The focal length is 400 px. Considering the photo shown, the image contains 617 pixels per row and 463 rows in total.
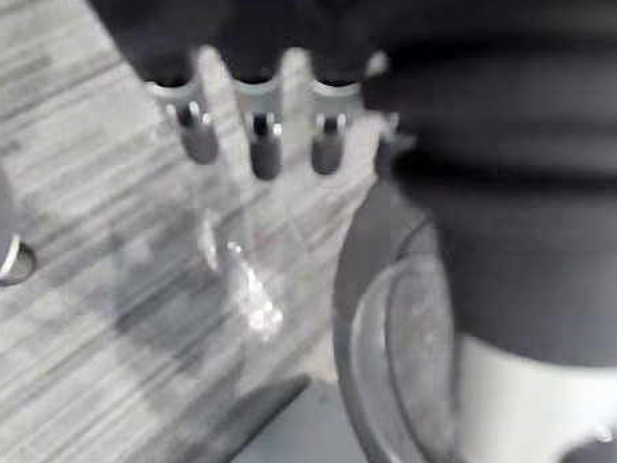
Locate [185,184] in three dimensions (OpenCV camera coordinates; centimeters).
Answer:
(-19.6, -7.5, 64.0)

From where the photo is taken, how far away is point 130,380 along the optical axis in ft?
2.01

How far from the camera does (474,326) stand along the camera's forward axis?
0.06 meters

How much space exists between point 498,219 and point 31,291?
0.63 meters

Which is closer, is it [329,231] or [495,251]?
[495,251]

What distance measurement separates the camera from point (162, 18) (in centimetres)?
8.2

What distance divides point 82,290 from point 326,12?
61.1 cm

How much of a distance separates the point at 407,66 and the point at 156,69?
0.267ft

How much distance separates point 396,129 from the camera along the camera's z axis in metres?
0.07

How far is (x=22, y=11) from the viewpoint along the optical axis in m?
0.51

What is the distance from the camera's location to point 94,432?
0.59 metres

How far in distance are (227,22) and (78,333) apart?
611mm

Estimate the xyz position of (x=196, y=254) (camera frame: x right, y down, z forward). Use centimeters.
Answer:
(-18.4, 3.7, 65.8)

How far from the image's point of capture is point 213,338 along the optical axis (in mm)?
684

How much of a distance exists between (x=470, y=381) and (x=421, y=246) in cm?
31.9

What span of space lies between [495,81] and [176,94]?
0.371ft

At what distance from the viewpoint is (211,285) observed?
2.213 feet

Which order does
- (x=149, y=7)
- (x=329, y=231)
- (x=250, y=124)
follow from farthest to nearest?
(x=329, y=231) > (x=250, y=124) > (x=149, y=7)

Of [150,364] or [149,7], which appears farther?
[150,364]

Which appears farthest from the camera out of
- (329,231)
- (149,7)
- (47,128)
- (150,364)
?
(329,231)

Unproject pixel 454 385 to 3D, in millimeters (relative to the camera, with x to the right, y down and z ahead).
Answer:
(27, 28, 75)

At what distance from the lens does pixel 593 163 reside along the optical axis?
48mm

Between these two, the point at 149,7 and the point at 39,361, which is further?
the point at 39,361
